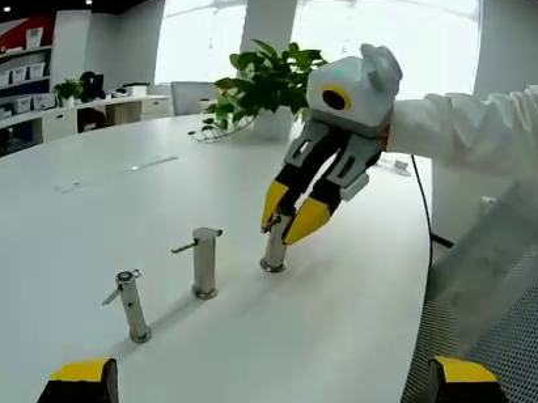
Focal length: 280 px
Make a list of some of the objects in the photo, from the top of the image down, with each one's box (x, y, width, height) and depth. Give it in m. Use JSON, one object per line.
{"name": "green potted plant", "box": [202, 39, 124, 101], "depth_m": 0.796}
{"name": "green potted plant", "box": [54, 79, 28, 28], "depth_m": 2.123}
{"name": "gray office chair", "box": [170, 81, 47, 35], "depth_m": 1.529}

